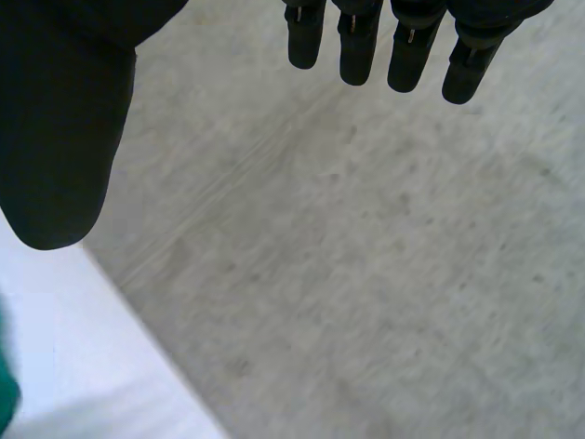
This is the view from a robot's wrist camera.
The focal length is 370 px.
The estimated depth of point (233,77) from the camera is 23.7 inches.
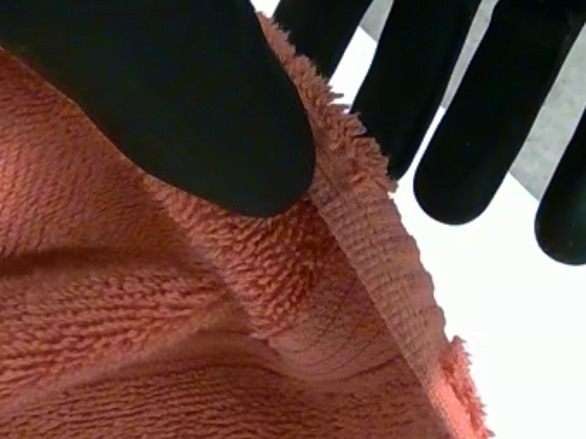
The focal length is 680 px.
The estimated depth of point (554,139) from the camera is 23.0 inches.
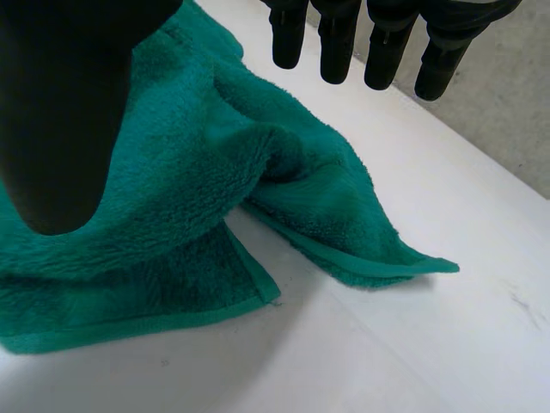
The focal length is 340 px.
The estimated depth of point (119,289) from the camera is 6.1 inches.
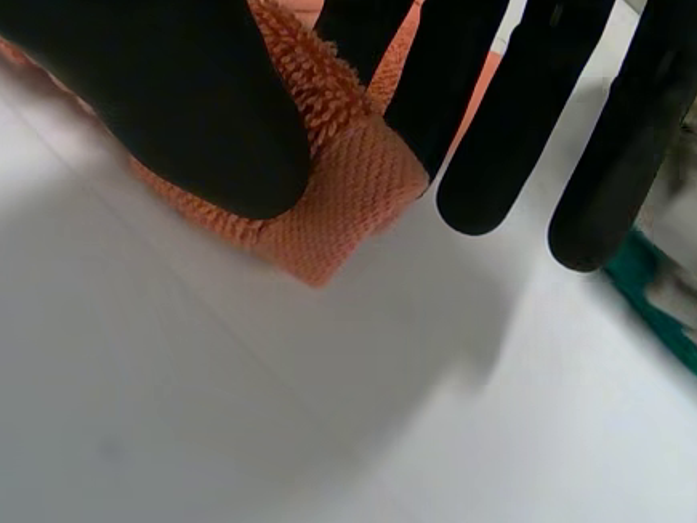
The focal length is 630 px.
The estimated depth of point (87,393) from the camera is 4.1 inches.
